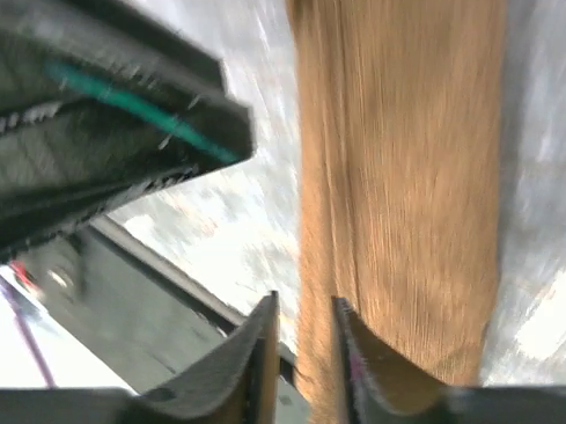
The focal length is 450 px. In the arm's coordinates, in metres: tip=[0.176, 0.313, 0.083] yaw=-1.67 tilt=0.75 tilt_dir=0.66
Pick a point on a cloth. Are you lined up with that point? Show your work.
Cloth: at (398, 44)
Spot straight below the gripper: (378, 251)
Gap right in the image ≈ 0.004 m
Gap up in the image ≈ 0.083 m
Image right, in the arm's axes = (cos(yaw), sin(yaw)) = (cos(-1.67), sin(-1.67)) = (-0.099, -0.995)
Image up, in the arm's axes = (-sin(yaw), cos(yaw)) = (0.995, -0.099)
Move = gap right * image right + gap up * image up = 0.004 * (-0.099, -0.995) + 0.083 * (0.995, -0.099) = (0.082, -0.012) m
Goal = tip + move = (0.176, 0.313) + (0.082, -0.012) = (0.258, 0.301) m
Distance to move = sqrt(0.082^2 + (-0.012)^2) = 0.083 m
Lined up (within 0.02 m)? 0.083 >= 0.02, so no
